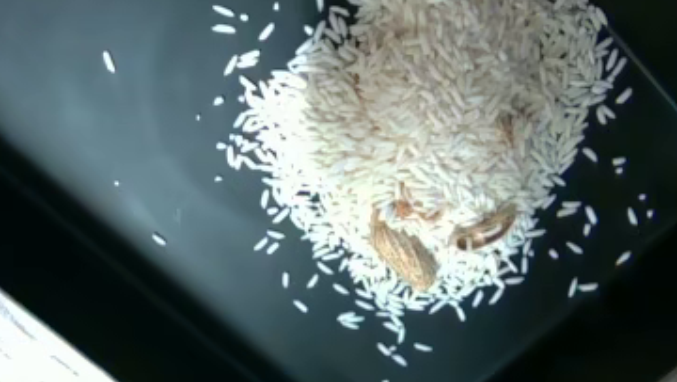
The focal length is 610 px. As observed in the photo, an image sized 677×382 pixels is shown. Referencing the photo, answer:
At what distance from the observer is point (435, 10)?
189 millimetres

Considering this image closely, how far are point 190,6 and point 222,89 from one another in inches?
1.03

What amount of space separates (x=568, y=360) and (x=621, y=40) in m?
0.11

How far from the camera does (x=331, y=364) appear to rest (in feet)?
0.72

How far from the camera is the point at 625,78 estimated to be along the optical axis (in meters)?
0.20

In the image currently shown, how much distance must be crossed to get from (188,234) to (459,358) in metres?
0.11

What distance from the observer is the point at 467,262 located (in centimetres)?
21.0

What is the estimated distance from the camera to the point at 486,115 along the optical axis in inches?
7.68

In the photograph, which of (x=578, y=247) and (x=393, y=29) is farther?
(x=578, y=247)

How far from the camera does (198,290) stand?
209mm

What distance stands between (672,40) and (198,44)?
139mm

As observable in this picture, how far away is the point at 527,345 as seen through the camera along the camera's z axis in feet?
0.73

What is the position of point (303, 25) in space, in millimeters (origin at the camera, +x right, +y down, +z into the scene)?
(-11, -50, 190)

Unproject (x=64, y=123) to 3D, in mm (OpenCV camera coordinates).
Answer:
(-88, -22, 192)

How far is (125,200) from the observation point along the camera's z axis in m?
0.20

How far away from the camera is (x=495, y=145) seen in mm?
197

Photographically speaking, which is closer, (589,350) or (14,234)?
(14,234)

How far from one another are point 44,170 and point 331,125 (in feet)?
0.31

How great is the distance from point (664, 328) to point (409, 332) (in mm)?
80

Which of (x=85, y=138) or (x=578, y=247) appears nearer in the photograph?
(x=85, y=138)

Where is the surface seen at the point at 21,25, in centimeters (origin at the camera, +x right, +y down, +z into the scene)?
(-9.8, -5.1, 18.4)
